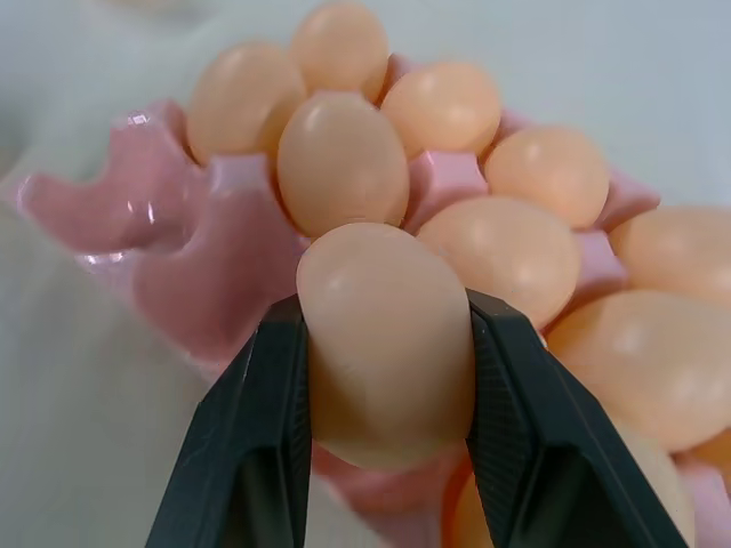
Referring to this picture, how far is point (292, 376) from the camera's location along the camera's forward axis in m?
0.06

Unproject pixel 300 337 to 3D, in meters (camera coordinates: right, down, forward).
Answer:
(-0.009, 0.010, 0.070)

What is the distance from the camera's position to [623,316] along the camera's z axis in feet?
0.33

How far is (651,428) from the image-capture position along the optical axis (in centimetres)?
9.1

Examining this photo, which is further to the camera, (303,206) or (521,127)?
(521,127)

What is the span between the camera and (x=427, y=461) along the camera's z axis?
78 mm

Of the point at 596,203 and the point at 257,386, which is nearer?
the point at 257,386

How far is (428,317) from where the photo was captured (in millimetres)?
74

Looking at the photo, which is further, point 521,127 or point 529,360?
point 521,127

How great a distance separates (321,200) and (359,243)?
3.0 cm

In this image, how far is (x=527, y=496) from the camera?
0.200 feet

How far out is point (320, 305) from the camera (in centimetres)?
7.5

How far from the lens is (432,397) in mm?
73

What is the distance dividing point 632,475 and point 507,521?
19 mm

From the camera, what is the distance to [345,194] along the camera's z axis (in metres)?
0.11

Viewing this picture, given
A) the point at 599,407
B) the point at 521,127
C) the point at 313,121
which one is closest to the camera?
the point at 599,407

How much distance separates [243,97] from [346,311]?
0.08m

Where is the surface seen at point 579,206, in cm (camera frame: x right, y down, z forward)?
(6.0, -1.8, 12.1)

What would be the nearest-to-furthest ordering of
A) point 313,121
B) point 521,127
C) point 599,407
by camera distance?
point 599,407
point 313,121
point 521,127

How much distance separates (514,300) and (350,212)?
4.3 centimetres

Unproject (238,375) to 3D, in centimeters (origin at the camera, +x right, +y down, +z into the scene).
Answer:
(-1.7, 1.5, 6.5)

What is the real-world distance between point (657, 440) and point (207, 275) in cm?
10.5
